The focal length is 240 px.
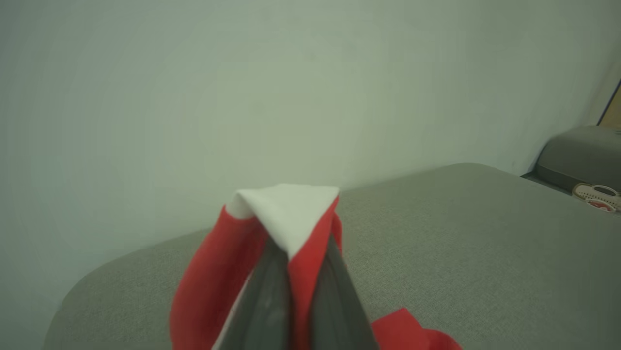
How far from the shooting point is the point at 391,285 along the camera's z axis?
301mm

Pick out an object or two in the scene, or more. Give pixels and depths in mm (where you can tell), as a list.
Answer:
- seat [461, 233]: 403 mm
- clothing [209, 277]

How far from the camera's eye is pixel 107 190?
13.83 inches

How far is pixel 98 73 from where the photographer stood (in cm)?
28.1

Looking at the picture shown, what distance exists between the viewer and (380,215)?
439 mm

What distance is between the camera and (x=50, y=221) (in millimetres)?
334

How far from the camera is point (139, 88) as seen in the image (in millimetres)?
309

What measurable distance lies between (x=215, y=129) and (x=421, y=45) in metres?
0.439

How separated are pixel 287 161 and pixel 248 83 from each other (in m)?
0.156

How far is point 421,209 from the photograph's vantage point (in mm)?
461

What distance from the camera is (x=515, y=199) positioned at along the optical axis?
52.3 centimetres

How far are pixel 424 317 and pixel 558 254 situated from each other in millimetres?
304

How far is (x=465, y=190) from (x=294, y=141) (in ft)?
1.341

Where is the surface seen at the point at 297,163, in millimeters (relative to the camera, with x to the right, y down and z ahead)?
(-28, -60, 483)

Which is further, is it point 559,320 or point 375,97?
point 375,97

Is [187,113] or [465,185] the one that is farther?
[465,185]

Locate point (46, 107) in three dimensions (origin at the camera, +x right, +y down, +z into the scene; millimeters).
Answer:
(-321, -104, 272)

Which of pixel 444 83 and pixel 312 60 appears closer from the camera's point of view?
pixel 312 60
